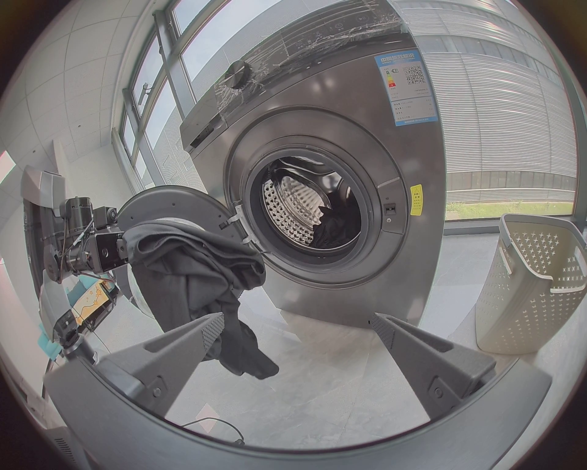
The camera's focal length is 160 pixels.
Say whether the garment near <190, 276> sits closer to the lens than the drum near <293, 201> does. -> yes
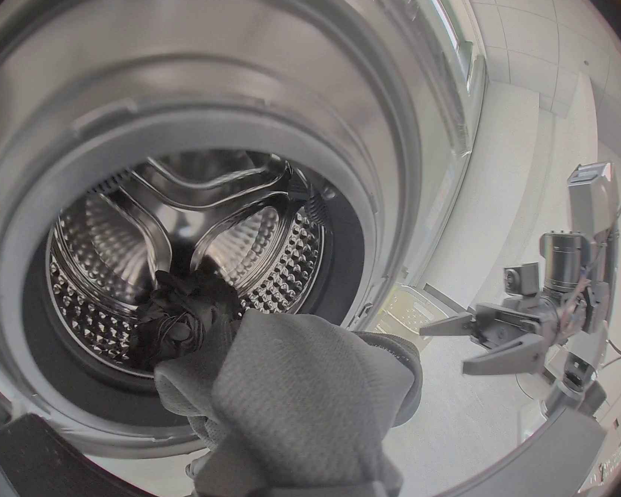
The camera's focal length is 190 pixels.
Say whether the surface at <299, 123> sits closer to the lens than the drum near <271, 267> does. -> yes
